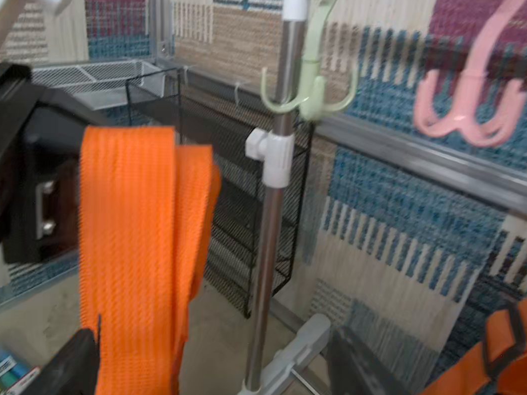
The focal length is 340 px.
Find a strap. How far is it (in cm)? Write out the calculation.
Pixel: (144, 229)
Edge pixels: (80, 294), (194, 295)
Size in the image = √((194 − 80)² + (295 − 294)²) = 114 px
Real size ≈ 4.4 cm
Depth = focal length × real size ÷ size in the image = 340 × 4.4 ÷ 114 = 13.1 cm
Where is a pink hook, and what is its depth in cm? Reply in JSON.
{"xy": [472, 76], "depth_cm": 20.5}
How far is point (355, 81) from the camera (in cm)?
29.4
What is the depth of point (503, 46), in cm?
34.8
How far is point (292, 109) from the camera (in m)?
0.308
